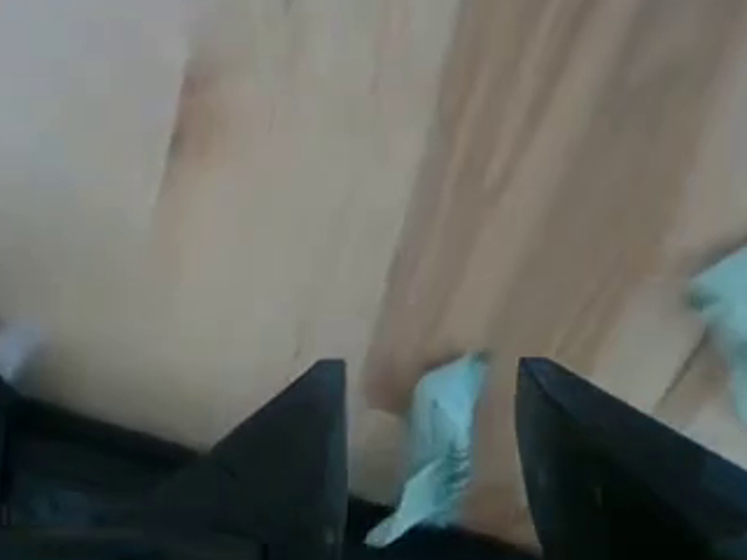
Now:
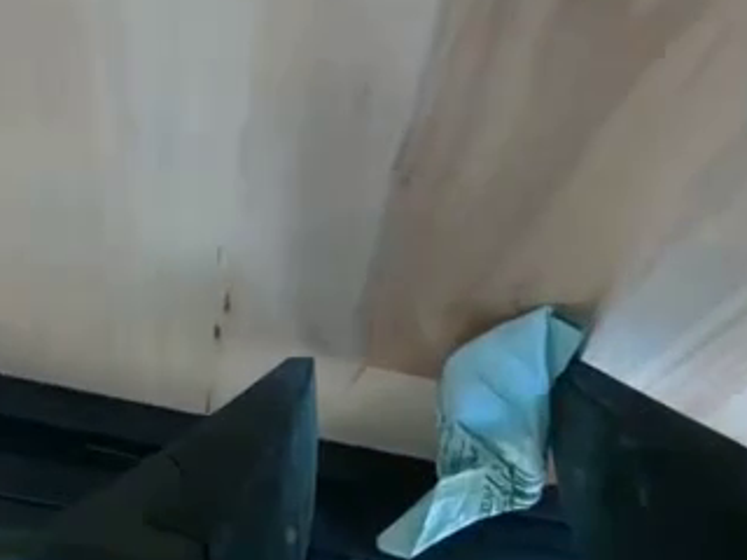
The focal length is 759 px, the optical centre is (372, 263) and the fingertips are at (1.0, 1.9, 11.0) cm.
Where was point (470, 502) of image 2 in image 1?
[429, 496]
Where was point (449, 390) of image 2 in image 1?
[417, 412]
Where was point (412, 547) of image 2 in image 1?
[388, 537]
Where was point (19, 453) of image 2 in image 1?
[135, 477]
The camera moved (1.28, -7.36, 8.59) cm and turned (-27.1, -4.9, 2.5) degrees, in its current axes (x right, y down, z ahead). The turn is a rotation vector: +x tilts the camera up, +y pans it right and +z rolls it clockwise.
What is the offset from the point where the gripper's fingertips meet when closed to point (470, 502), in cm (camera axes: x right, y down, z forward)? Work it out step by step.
In image 1: (429, 496)
Lens distortion: small
Corrected for the turn = (429, 496) rotated by (27.1, 4.9, -2.5) degrees = (496, 125)
Shift in y = 125 - 502 = -377 px
Pixels from centre = 125 - 263 = -138 px
Depth = (focal length * move down - pixels from centre * move ahead) / shift = (759 * (-7.36) - (-138) * 8.59) / (-377) = (-5586.24 - (-1185.42)) / (-377) = -4400.82 / (-377) = 11.7 cm
Right of the camera = (x - centre x) * depth / focal length = (470 - 372) * 11.7 / 759 = 1.5 cm
Down from the camera = (y - centre y) * depth / focal length = (502 - 263) * 11.7 / 759 = 3.7 cm
From the fingertips = (right, down, depth) - fingertips = (1.5, 3.7, 11.7) - (1.0, 1.9, 11.0) = (0.5, 1.8, 0.7) cm
Between the fingers? no
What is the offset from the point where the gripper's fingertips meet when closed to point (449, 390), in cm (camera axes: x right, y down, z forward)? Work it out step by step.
In image 1: (417, 412)
Lens distortion: small
Corrected for the turn = (417, 412) rotated by (27.1, 4.9, -2.5) degrees = (484, 41)
Shift in y = 41 - 390 = -349 px
Pixels from centre = 41 - 263 = -222 px
Depth = (focal length * move down - pixels from centre * move ahead) / shift = (759 * (-7.36) - (-222) * 8.59) / (-349) = (-5586.24 - (-1906.98)) / (-349) = -3679.26 / (-349) = 10.5 cm
Right of the camera = (x - centre x) * depth / focal length = (449 - 372) * 10.5 / 759 = 1.1 cm
Down from the camera = (y - centre y) * depth / focal length = (390 - 263) * 10.5 / 759 = 1.8 cm
From the fingertips = (right, down, depth) - fingertips = (1.1, 1.8, 10.5) - (1.0, 1.9, 11.0) = (0.1, -0.1, -0.5) cm
Between the fingers? yes
